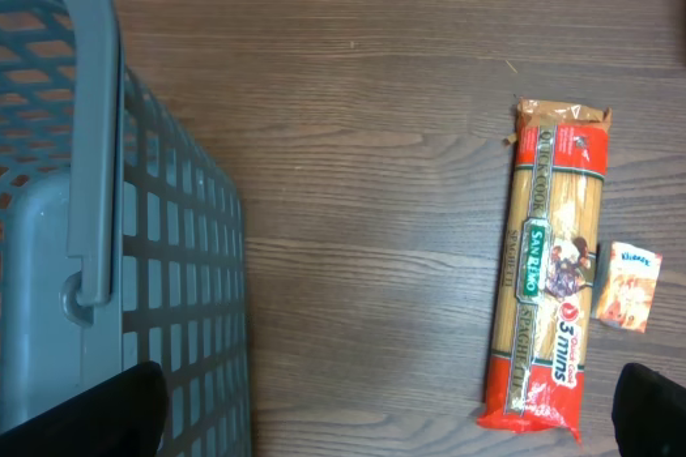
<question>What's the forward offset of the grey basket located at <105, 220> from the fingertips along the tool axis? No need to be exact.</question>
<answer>0.08 metres.</answer>
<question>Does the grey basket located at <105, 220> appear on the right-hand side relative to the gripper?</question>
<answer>No.</answer>
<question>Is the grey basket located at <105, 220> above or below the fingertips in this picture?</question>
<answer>Above.</answer>
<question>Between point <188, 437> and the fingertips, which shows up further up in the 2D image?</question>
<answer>The fingertips.</answer>
